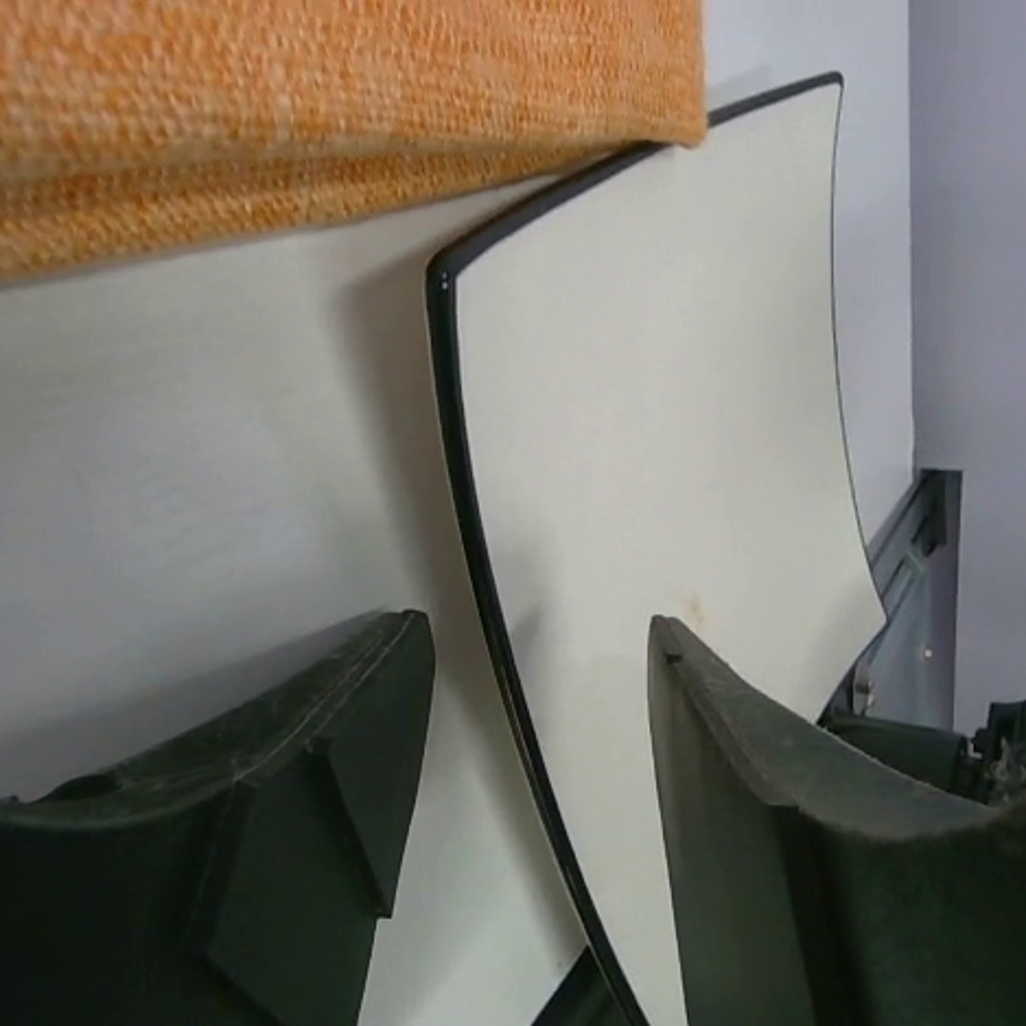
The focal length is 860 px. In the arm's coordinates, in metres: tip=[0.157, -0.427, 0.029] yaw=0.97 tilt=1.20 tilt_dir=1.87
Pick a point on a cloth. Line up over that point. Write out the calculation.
Cloth: pixel (31, 136)
Spot straight below the gripper: (439, 621)
Offset right in the image ≈ -0.079 m
Offset up in the image ≈ 0.057 m
Image right, in the arm's axes = (cos(yaw), sin(yaw)) = (cos(0.97), sin(0.97)) = (0.565, 0.825)
Image up, in the arm's axes = (-sin(yaw), cos(yaw)) = (-0.825, 0.565)
Move = offset right × image right + offset up × image up = -0.079 × (0.565, 0.825) + 0.057 × (-0.825, 0.565) = (-0.092, -0.033) m
Target = tip + move = (0.157, -0.427) + (-0.092, -0.033) = (0.065, -0.460) m
Distance to move = √((-0.092)² + (-0.033)²) = 0.098 m
Lined up before the move (within 0.02 m)? 0.098 ≥ 0.02, so no
